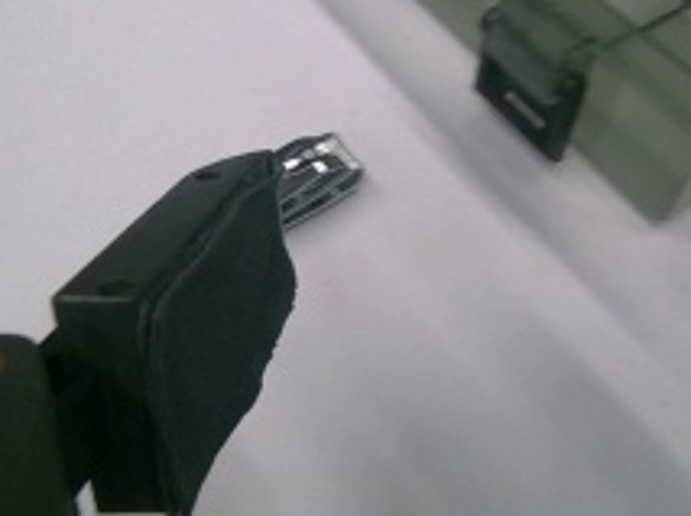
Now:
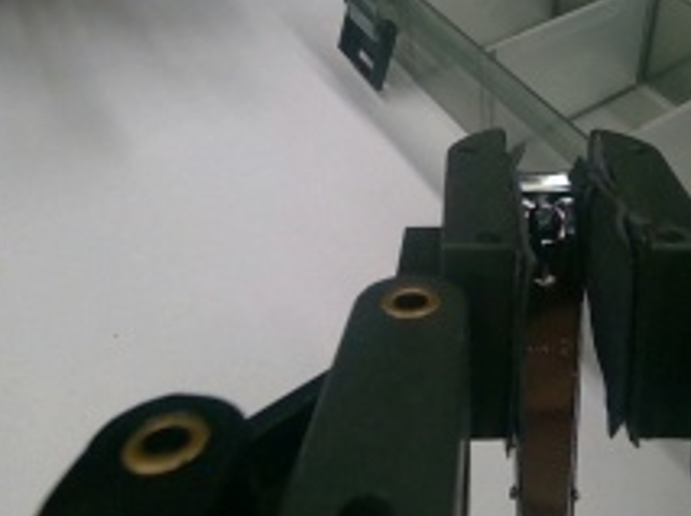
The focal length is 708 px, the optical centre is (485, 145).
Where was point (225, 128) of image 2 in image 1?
out of view
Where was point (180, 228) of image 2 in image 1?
[17, 49]
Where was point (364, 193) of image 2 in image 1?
[250, 18]
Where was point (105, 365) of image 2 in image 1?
out of view
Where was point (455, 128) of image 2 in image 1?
out of view
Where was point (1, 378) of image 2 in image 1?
out of view
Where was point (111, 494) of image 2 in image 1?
on the gripper
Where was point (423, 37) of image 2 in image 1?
out of view
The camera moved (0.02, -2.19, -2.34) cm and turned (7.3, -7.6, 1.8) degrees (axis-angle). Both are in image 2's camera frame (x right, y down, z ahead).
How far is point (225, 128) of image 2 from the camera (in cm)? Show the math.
Match in image 1: out of view, so can't triangulate
Estimated depth ~ 23.7 cm
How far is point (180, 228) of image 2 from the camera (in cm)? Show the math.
Match in image 1: (17, 49)
Lens distortion: small
With the camera's turn undone = (17, 49) rotated by (-7.3, 7.6, -1.8) degrees = (143, 156)
Disparity in y = 156 - 228 = -72 px
Pixels from centre = 156 - 145 = 11 px
Depth = (focal length * move down - pixels from centre * move ahead) / disparity = (708 * (-2.19) - 11 * (-2.34)) / (-72) = (-1550.52 - (-25.74)) / (-72) = -1524.78 / (-72) = 21.2 cm
